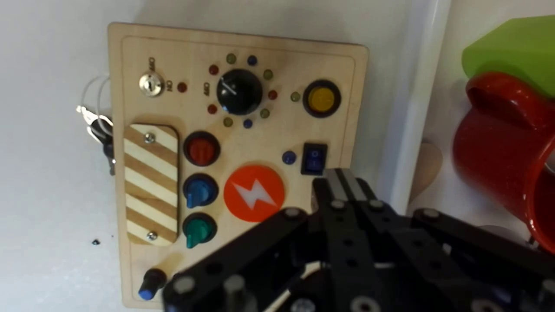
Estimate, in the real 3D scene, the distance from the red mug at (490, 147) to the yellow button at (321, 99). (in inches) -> About 4.3 in
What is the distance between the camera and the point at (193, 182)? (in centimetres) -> About 20.1 cm
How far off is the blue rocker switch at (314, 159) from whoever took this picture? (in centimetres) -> About 20.1 cm
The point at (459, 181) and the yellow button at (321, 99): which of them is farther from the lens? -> The point at (459, 181)
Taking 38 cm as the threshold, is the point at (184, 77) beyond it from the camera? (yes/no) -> No
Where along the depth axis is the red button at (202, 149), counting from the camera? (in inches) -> About 7.7 in
